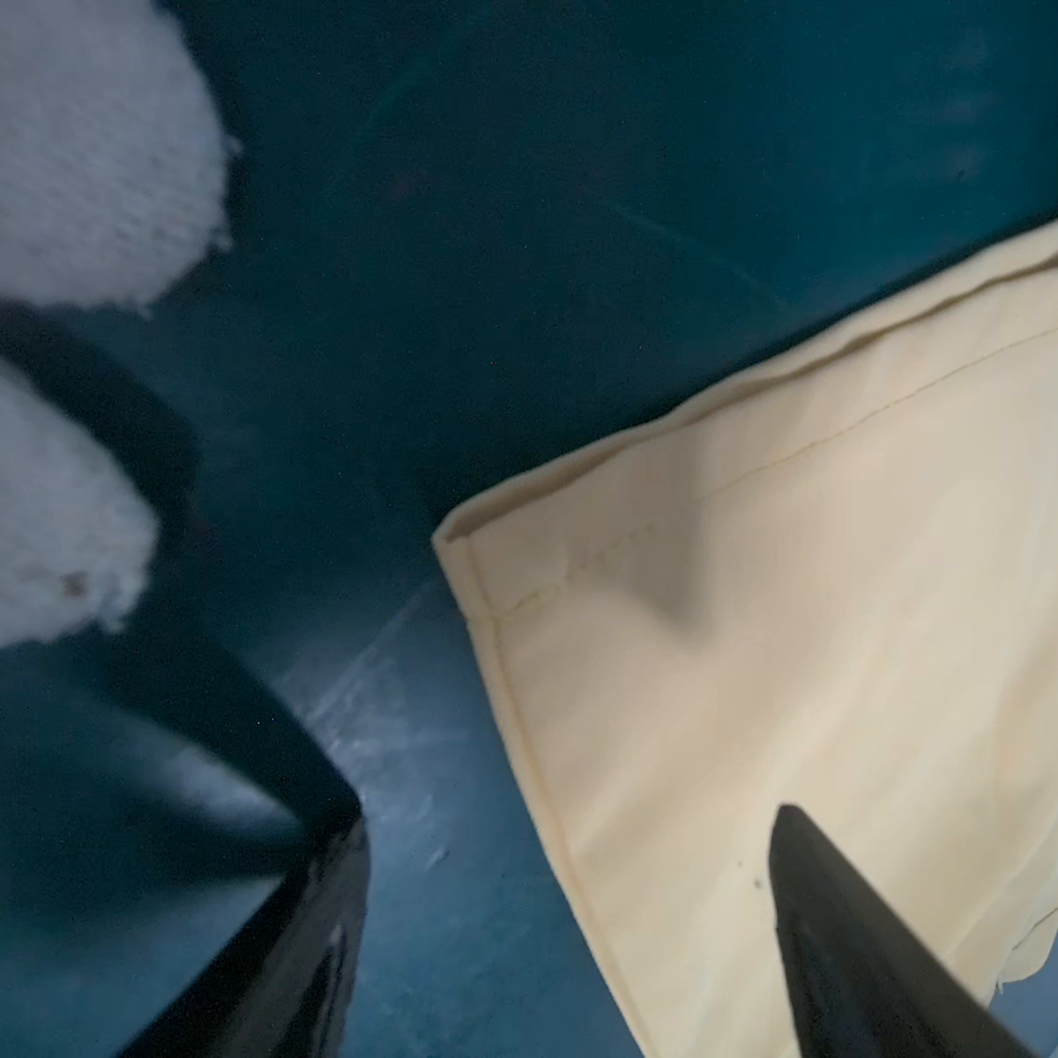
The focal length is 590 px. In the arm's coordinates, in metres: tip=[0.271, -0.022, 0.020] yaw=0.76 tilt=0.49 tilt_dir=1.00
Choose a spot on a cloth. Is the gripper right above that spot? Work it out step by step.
Cloth: at (921, 597)
Where the gripper would land: (530, 798)
Offset right in the image: about 0.105 m
Offset up in the image: about 0.012 m
Image right, in the arm's axes = (cos(yaw), sin(yaw)) = (cos(0.76), sin(0.76)) = (0.725, 0.689)
Image up, in the arm's axes = (-sin(yaw), cos(yaw)) = (-0.689, 0.725)
Move = offset right * image right + offset up * image up = 0.105 * (0.725, 0.689) + 0.012 * (-0.689, 0.725) = (0.068, 0.081) m
Goal = tip + move = (0.271, -0.022) + (0.068, 0.081) = (0.339, 0.059) m
Length of the move = sqrt(0.068^2 + 0.081^2) = 0.106 m
Lined up (within 0.02 m)? 0.106 >= 0.02, so no
